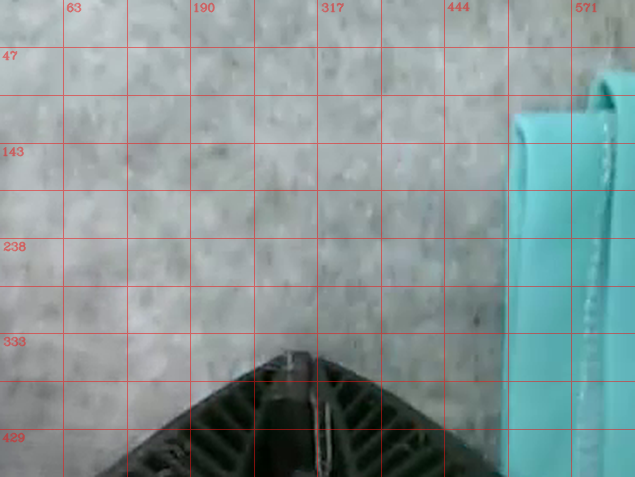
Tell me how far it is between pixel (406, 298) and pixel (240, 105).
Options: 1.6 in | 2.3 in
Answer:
1.6 in
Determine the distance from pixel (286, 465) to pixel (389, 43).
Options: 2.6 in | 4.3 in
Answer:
2.6 in
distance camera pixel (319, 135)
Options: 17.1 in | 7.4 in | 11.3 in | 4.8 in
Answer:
4.8 in
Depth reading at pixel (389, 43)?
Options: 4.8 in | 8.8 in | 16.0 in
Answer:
4.8 in
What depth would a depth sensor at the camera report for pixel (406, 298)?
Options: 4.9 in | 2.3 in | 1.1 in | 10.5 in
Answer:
4.9 in
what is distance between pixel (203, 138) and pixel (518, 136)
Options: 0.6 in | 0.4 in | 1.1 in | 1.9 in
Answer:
1.9 in
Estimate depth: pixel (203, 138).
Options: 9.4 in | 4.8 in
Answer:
4.8 in
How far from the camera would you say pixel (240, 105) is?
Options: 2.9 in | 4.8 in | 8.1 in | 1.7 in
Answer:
4.8 in
